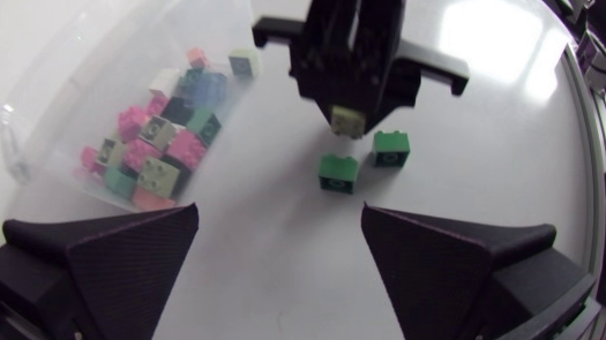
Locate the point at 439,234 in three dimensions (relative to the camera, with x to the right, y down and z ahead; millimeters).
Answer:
(36, 17, 61)

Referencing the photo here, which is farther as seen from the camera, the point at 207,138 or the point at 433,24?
the point at 433,24

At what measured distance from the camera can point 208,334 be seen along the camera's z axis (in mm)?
192

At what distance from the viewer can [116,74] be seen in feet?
0.405

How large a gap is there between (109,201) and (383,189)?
0.775 feet

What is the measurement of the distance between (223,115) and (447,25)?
36.7 centimetres

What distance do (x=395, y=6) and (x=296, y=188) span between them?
0.586 ft

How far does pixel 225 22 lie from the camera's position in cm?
20.9

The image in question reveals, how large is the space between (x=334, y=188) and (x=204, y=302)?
0.160 m

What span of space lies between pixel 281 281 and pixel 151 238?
163 millimetres

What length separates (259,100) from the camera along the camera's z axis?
30.0 centimetres

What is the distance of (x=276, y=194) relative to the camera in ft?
0.808

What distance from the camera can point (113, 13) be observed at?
0.697 feet

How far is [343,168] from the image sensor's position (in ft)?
0.700

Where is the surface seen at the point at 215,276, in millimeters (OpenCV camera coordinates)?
(-78, 99, 217)

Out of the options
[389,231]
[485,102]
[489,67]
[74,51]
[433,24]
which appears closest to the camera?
[389,231]

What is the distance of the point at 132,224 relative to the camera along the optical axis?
0.059 meters

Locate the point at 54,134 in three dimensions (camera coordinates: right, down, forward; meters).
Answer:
(-0.135, -0.015, 0.094)

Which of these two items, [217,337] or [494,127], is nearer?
[217,337]

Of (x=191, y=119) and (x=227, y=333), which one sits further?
(x=191, y=119)

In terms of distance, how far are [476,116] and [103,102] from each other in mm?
351

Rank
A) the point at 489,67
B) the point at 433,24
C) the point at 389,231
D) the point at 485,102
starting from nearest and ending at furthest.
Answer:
the point at 389,231, the point at 485,102, the point at 489,67, the point at 433,24

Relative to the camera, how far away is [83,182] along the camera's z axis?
0.439 feet
